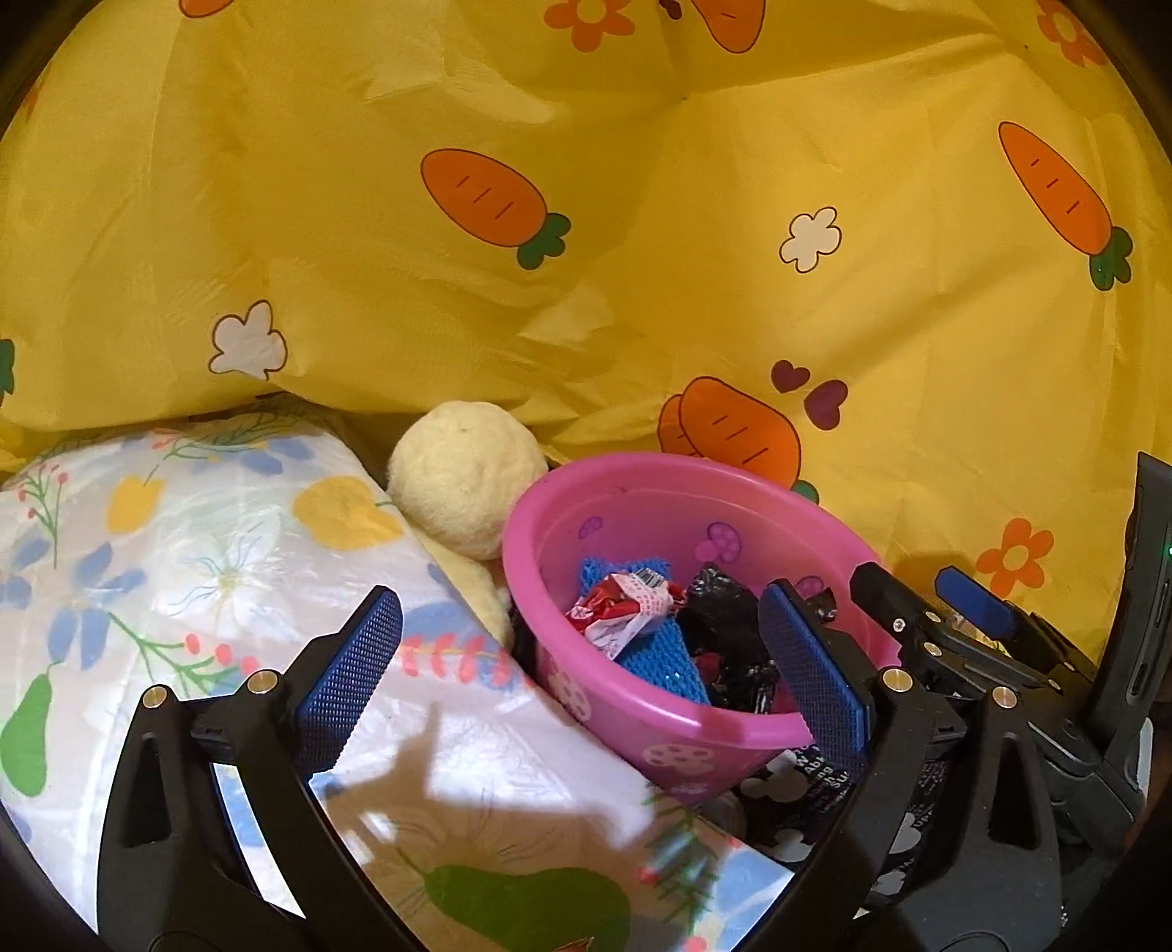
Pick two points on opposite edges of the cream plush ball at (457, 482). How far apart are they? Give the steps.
True span: about 12.6 cm
Edges: (428, 534), (500, 408)
Span in the image = sqrt((500 - 428)^2 + (534 - 408)^2) = 145 px
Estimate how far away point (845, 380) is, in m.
0.353
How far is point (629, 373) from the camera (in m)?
0.500
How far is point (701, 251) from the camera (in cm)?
40.7
